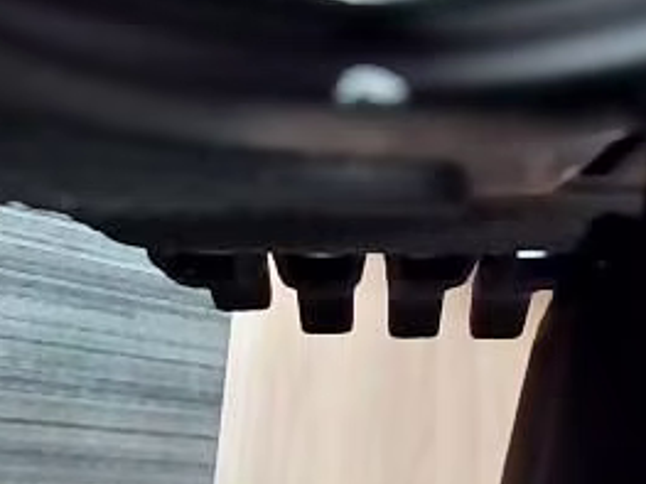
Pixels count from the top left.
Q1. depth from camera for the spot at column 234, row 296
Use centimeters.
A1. 14.2 centimeters, roughly.

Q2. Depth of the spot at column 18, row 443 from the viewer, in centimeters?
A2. Roughly 58.7 centimeters.

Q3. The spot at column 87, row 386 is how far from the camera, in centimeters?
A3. Maybe 62.1 centimeters.

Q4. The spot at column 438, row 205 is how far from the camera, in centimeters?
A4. Roughly 5.7 centimeters from the viewpoint.

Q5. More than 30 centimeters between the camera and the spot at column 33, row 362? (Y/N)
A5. Y

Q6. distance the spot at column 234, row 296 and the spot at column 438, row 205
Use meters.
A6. Straight line: 0.089 meters.

